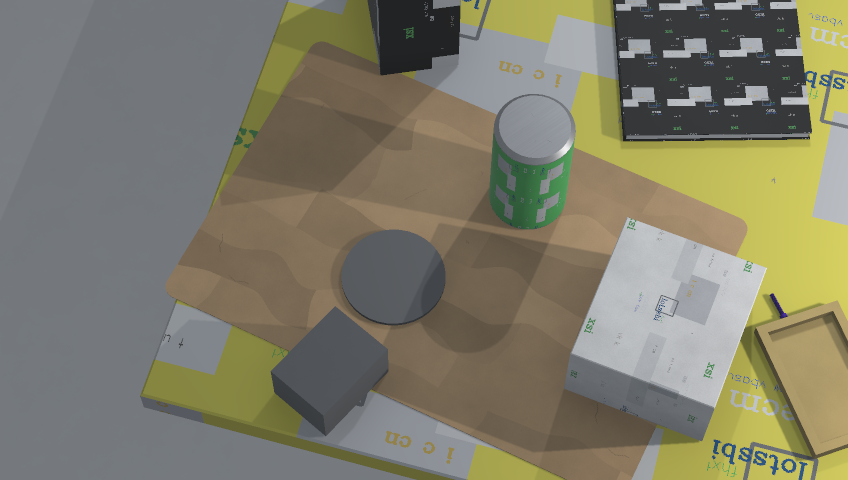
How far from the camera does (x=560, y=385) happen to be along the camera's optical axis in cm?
155.2

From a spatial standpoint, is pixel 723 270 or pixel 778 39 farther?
pixel 778 39

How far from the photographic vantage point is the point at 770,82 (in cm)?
167.0

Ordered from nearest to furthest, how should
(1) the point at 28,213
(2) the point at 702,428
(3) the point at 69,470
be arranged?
(2) the point at 702,428 → (3) the point at 69,470 → (1) the point at 28,213

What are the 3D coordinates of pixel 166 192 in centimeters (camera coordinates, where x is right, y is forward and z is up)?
(-36.7, 270.3, 6.8)

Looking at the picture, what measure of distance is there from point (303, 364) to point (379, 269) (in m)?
0.127

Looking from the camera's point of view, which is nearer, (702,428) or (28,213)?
(702,428)

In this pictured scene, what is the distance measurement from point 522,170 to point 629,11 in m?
0.258

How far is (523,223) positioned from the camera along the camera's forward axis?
160.2 cm

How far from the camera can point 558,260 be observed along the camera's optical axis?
1.603 meters

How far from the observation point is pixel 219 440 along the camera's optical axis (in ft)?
8.316

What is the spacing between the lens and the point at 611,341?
149.0cm

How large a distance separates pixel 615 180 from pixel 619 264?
13.8cm

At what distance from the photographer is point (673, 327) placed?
4.906 ft

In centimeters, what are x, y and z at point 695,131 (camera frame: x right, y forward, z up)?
(23.6, 164.8, 9.4)

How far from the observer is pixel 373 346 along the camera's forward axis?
151.7 centimetres

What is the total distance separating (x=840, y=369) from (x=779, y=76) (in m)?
0.278
